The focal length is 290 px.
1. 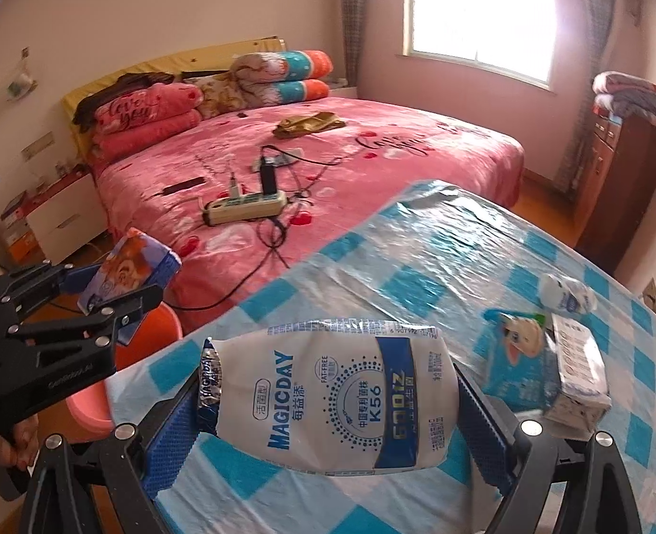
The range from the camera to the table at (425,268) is 0.32 meters.
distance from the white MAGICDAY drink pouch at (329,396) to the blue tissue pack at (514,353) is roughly 0.19 meters
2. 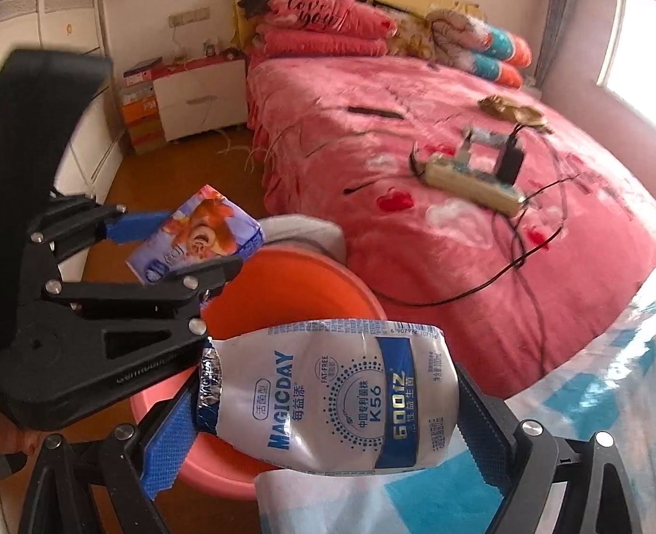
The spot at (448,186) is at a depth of 0.41 meters.
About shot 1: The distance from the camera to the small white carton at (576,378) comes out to 0.16 meters.
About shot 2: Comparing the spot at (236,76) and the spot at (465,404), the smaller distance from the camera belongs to the spot at (465,404).
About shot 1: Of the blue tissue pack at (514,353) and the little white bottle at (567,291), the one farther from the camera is the little white bottle.
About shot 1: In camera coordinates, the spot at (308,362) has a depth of 0.09 meters.
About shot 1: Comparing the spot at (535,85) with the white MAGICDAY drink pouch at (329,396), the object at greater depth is the spot at (535,85).
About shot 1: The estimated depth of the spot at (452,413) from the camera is 0.09 meters.
